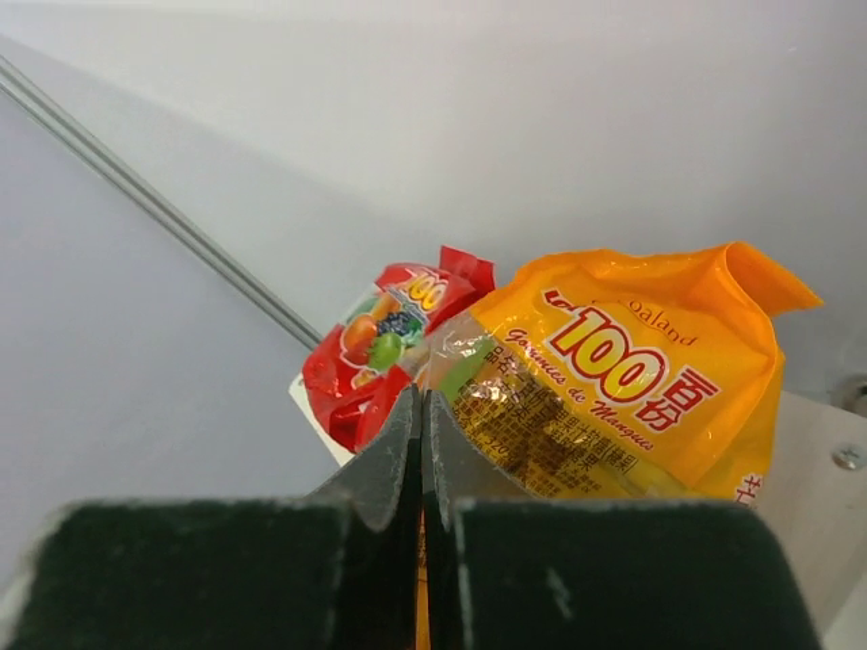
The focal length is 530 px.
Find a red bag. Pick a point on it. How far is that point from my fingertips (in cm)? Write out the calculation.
Where the fingertips would meet: at (424, 400), depth ≈ 14.9 cm
Red bag: at (354, 375), depth ≈ 42.5 cm
Ahead = object depth - fingertip depth = 42.5 - 14.9 = 27.6 cm
Right of the fingertips ≈ -6.0 cm
Down from the fingertips ≈ 1.9 cm
Straight-line distance = √(ahead² + right² + down²) = √(27.6² + (-6.0)² + 1.9²) = 28.3 cm
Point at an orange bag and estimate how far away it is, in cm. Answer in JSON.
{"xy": [612, 373], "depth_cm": 17.5}
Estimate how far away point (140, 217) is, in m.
0.851
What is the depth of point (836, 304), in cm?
49.4
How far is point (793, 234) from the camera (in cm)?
45.4
